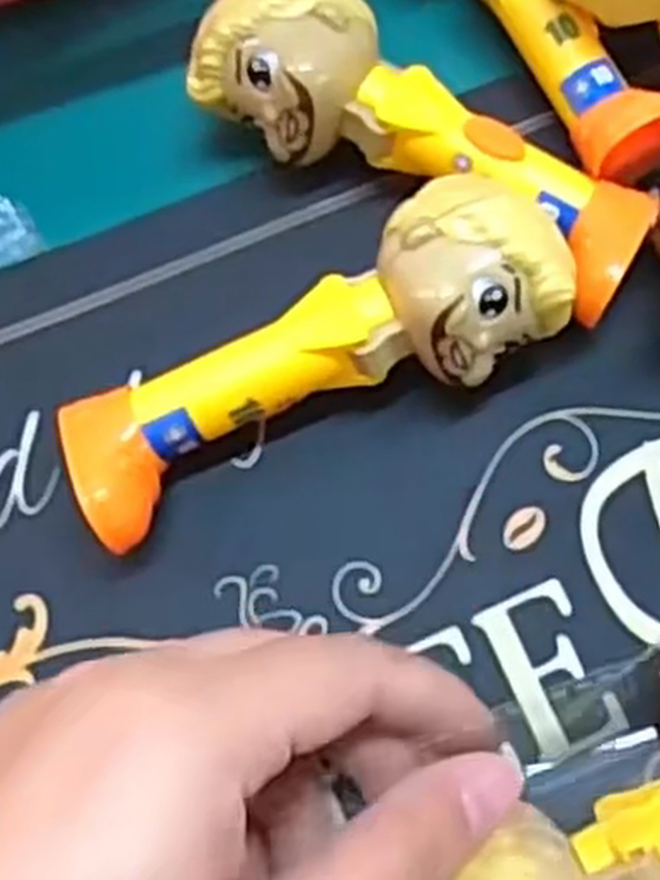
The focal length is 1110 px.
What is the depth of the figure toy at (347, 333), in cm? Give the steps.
Edge pixels: (80, 512), (555, 222)
Real span ≈ 13.1 cm
Apparent span = sqrt((555 - 80)^2 + (512 - 222)^2) = 557 px
Distance from the camera = focal length * real span / apparent span = 1110 * 13.1 / 557 = 26.1 cm
